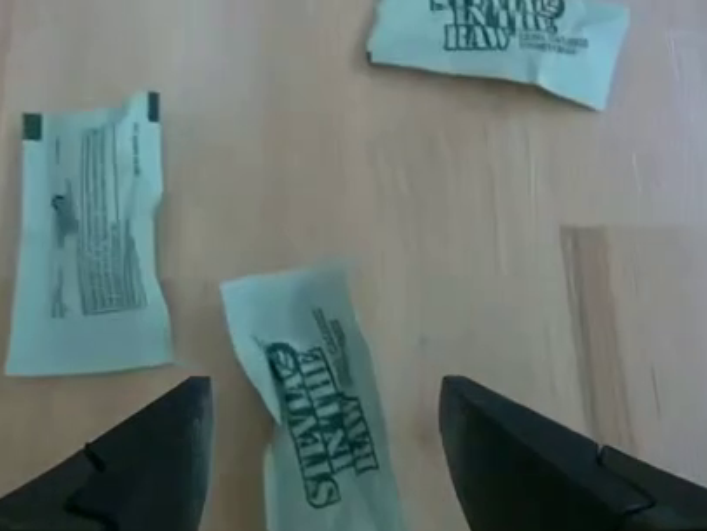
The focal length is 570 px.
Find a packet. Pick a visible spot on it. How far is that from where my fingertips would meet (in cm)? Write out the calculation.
Where the fingertips would meet: at (341, 407), depth ≈ 10.9 cm
Packet: at (89, 324), depth ≈ 11.8 cm
Forward = object depth - fingertip depth = 11.8 - 10.9 = 0.9 cm
Right of the fingertips ≈ -5.2 cm
Down from the fingertips ≈ -1.6 cm
Total distance = √(forward² + right² + down²) = √(0.9² + (-5.2)² + (-1.6)²) = 5.5 cm
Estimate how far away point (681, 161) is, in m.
0.135
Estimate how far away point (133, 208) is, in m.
0.124
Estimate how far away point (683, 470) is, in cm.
11.8
